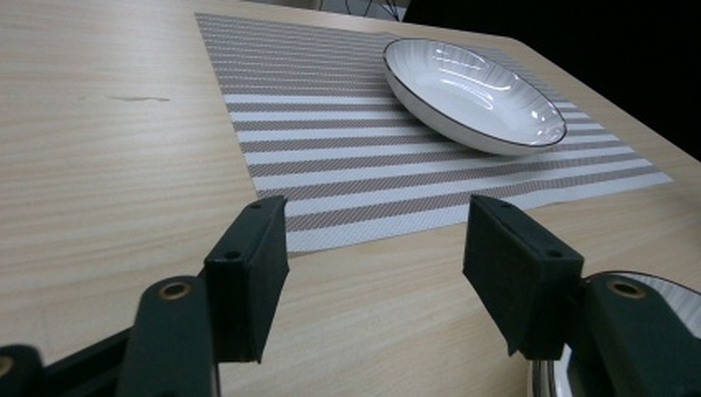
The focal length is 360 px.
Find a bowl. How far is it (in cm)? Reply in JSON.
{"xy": [463, 95], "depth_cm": 39.0}
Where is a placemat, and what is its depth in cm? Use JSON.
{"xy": [376, 179], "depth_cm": 25.0}
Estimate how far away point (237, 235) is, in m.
0.078
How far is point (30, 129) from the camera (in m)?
0.196
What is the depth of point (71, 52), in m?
0.253
